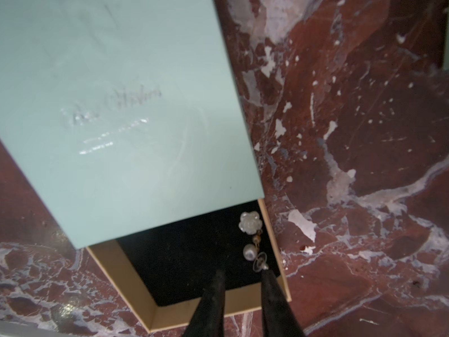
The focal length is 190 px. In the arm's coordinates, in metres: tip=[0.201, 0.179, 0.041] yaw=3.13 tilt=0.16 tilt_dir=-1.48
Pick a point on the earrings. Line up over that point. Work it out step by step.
Earrings: at (251, 230)
Where the gripper would land: (243, 258)
Error right in the image ≈ 0.004 m
Error up in the image ≈ 0.019 m
Image right, in the arm's axes = (cos(yaw), sin(yaw)) = (cos(3.13), sin(3.13)) = (-1.000, 0.012)
Image up, in the arm's axes = (-sin(yaw), cos(yaw)) = (-0.012, -1.000)
Move = error right × image right + error up × image up = 0.004 × (-1.000, 0.012) + 0.019 × (-0.012, -1.000) = (-0.004, -0.019) m
New position = tip + move = (0.201, 0.179) + (-0.004, -0.019) = (0.197, 0.160) m
Length of the move = √((-0.004)² + (-0.019)²) = 0.019 m
Already lined up (within 0.02 m)? 0.019 < 0.02, so yes
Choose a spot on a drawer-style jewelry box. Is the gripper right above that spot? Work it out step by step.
Drawer-style jewelry box: at (118, 116)
Where the gripper would land: (243, 258)
Error right in the image ≈ -0.047 m
Error up in the image ≈ 0.073 m
Image right, in the arm's axes = (cos(yaw), sin(yaw)) = (cos(3.13), sin(3.13)) = (-1.000, 0.012)
Image up, in the arm's axes = (-sin(yaw), cos(yaw)) = (-0.012, -1.000)
Move = error right × image right + error up × image up = -0.047 × (-1.000, 0.012) + 0.073 × (-0.012, -1.000) = (0.046, -0.074) m
New position = tip + move = (0.201, 0.179) + (0.046, -0.074) = (0.247, 0.105) m
Length of the move = √(0.046² + (-0.074)²) = 0.087 m
Lined up (within 0.02 m)? 0.087 ≥ 0.02, so no
